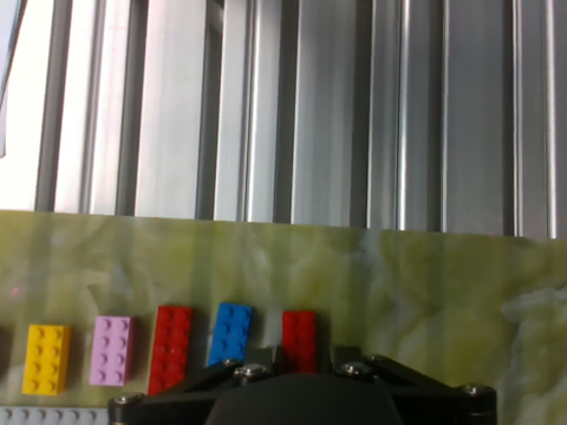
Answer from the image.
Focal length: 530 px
The real-world distance between the point at (131,273) and the point at (517,376) is approximately 20.1 cm.
Seen from the camera, the point at (15,141) lies at a depth of 28.2 cm.
The range from the camera to the point at (131,273) is 27.2 cm.
The straight-line distance between the point at (252,295) and the point at (58,200) is 11.0 cm.
Measured in 3D, the distance from the point at (156,117) to the point at (66,241) is 7.7 cm.
The camera is separated from the point at (517,376) by 26.4 cm.
The point at (156,117) sits 28.3 cm from the camera.
